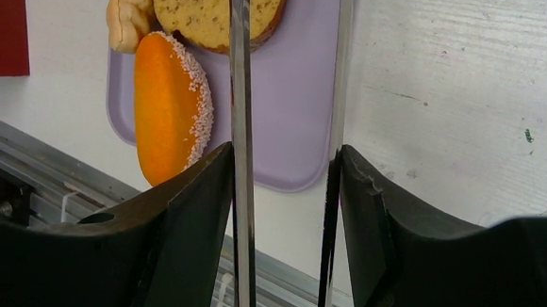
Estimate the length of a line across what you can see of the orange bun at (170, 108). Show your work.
Physical span: about 5.7 cm
Edge pixels: (134, 109), (213, 107)
Span in pixels = sqrt((213 - 134)^2 + (109 - 107)^2) = 79 px
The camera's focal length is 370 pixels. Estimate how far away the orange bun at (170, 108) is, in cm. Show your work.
Depth = focal length * physical span / span in pixels = 370 * 5.7 / 79 = 26.7 cm
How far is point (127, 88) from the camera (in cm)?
34.4
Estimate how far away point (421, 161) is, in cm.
24.5
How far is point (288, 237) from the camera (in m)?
0.294
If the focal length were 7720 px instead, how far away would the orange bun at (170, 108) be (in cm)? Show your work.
Depth = focal length * physical span / span in pixels = 7720 * 5.7 / 79 = 557.0 cm
